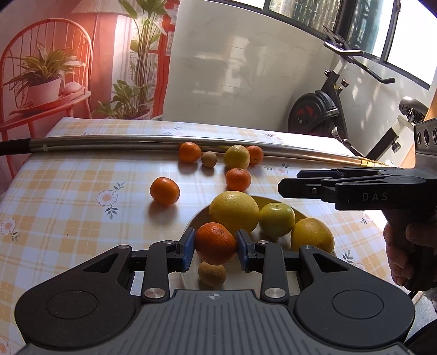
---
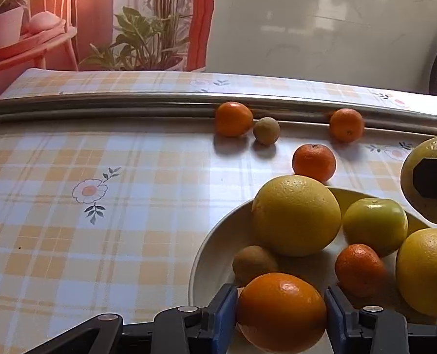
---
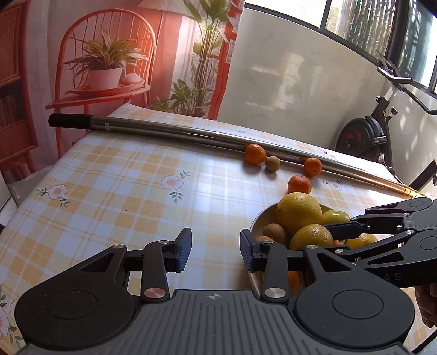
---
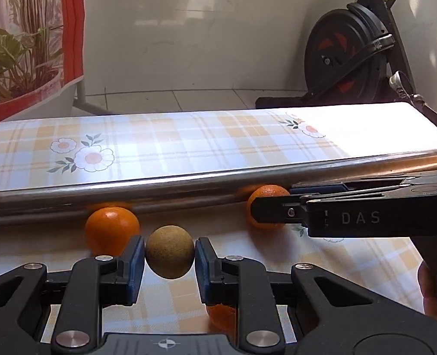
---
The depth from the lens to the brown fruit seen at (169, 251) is 5.4 in.
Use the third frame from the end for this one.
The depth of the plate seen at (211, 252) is 8.8 in.
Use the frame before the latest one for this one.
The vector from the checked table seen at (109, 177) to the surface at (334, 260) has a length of 11.0 in.
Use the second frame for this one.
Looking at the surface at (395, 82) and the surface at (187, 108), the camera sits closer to the surface at (187, 108).
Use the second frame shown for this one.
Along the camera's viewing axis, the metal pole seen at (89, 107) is 15.0 in out.
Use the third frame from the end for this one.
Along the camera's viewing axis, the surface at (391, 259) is 9.1 in out.
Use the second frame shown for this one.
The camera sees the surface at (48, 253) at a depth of 9.6 in.
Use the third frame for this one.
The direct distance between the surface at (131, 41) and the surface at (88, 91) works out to 9.9 in.
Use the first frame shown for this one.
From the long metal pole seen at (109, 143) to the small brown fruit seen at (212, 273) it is 11.2 in.
